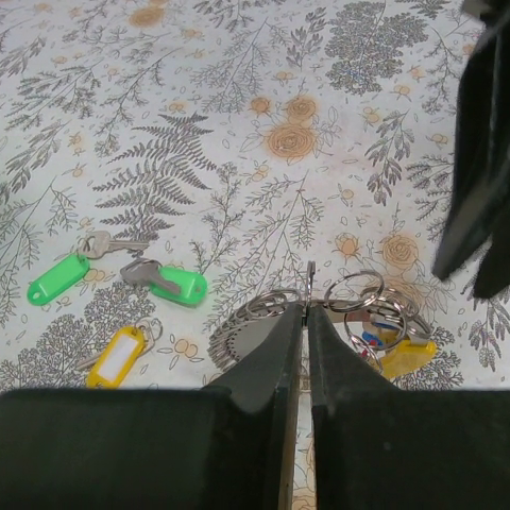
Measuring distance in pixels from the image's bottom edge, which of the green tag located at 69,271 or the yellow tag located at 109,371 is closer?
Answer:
the yellow tag
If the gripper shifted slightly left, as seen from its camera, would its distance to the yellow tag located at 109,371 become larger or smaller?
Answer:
smaller
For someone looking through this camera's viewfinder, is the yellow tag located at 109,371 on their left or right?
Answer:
left
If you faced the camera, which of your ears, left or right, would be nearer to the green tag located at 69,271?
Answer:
right
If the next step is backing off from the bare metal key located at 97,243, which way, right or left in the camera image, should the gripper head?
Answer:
right
